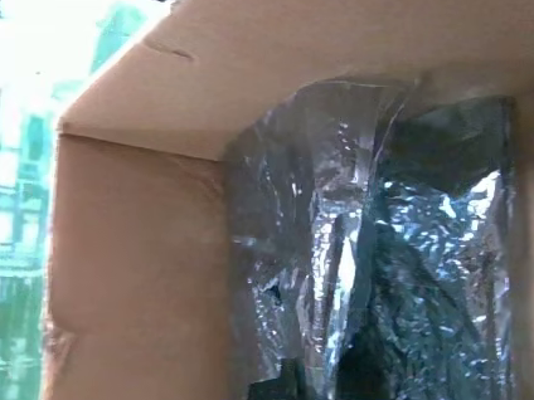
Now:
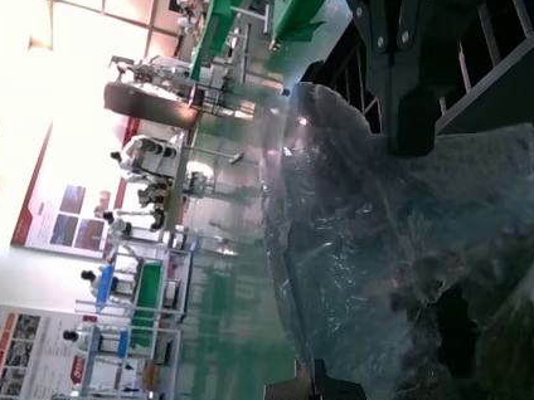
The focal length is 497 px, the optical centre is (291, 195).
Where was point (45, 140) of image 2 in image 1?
out of view
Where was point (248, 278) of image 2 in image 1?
hidden
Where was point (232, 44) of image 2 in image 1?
out of view
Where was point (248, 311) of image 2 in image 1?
hidden
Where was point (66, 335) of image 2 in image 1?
out of view
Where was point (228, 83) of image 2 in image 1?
out of view
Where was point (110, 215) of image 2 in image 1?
out of view
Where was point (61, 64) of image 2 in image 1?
out of view
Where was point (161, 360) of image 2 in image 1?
out of view
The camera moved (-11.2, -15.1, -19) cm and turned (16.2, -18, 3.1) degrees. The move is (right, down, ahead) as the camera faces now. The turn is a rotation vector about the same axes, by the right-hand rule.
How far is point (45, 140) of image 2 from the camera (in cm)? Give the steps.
In image 1: out of view, so can't triangulate
Depth by eye ≈ 809.4 cm
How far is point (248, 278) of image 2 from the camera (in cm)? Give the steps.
In image 1: hidden, so can't triangulate
Depth by eye ≈ 450.6 cm
